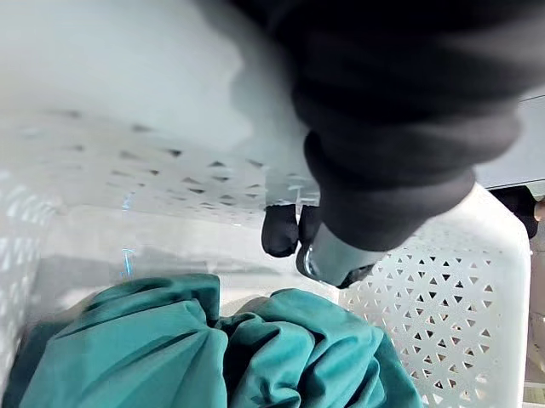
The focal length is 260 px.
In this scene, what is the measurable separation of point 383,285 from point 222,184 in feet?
0.66

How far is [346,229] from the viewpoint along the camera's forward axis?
0.252 feet

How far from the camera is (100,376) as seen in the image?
0.12m

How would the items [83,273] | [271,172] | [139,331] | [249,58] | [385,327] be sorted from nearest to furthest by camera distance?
[249,58], [271,172], [139,331], [83,273], [385,327]

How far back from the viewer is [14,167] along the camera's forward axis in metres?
0.10

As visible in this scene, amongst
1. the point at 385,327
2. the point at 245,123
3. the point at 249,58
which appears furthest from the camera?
the point at 385,327

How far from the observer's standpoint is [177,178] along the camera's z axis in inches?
4.34

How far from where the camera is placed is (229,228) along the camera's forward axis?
229mm

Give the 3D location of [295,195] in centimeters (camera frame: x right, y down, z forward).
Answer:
(0.8, -0.8, 11.8)

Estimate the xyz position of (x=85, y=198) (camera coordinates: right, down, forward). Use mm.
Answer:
(-115, -8, 155)

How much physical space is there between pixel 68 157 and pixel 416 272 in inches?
9.76

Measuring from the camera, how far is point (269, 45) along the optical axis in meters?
0.04

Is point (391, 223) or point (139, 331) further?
point (139, 331)

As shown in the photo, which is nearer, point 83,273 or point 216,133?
point 216,133

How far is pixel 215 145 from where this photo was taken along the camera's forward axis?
0.08 metres

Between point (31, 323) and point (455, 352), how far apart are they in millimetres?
286

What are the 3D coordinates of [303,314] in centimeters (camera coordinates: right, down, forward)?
(1.7, 6.8, 17.1)

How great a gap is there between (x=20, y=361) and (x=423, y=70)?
21.0 cm

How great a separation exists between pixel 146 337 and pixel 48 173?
0.09 m

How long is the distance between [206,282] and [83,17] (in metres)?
0.16

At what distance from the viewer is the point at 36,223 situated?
14.5 centimetres

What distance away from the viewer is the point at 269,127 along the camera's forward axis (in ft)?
0.22

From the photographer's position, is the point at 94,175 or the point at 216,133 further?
the point at 94,175
